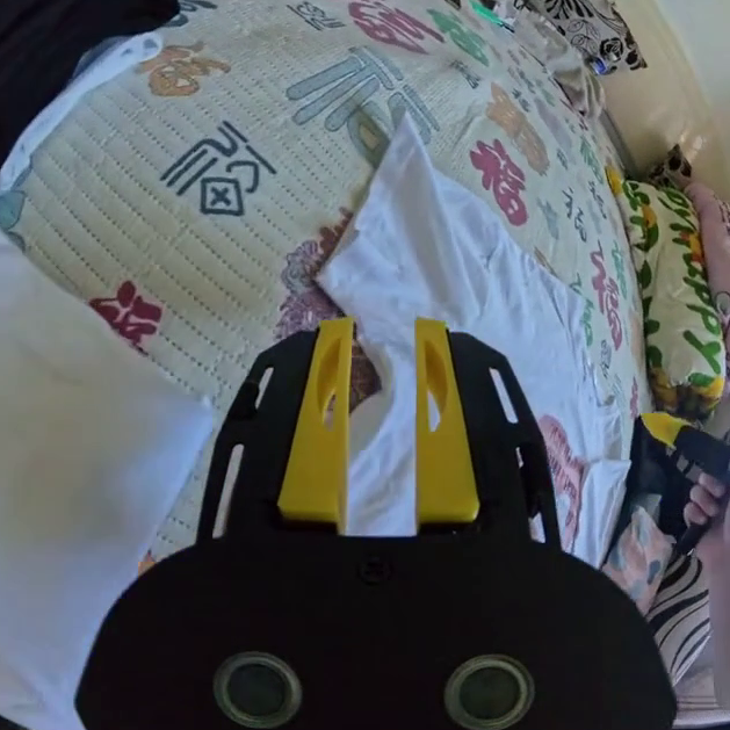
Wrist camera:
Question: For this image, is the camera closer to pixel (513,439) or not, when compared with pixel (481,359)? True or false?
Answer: True

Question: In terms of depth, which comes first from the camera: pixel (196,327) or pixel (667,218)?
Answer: Pixel (196,327)

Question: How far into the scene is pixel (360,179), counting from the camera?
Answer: 228 mm

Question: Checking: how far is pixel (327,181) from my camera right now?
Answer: 211 mm

